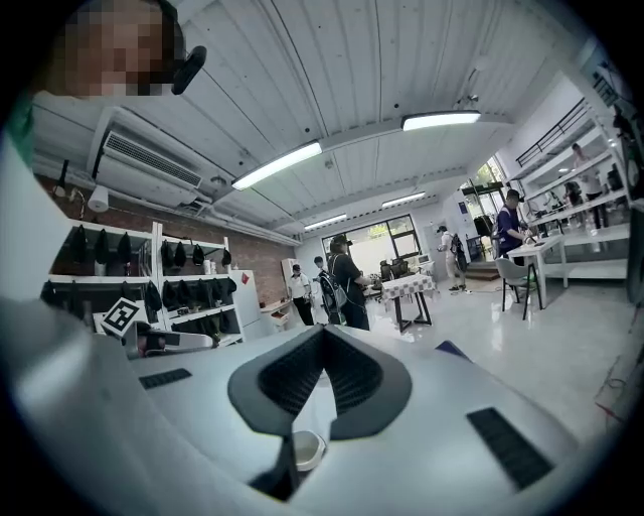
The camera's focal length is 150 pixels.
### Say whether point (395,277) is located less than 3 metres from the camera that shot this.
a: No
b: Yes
a

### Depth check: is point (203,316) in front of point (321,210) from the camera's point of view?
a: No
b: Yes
b

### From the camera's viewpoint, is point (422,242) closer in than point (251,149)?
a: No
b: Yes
a

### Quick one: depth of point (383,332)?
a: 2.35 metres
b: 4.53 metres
a

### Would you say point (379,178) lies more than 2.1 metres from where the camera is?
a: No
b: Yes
b

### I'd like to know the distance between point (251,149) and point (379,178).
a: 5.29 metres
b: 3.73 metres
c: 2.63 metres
c

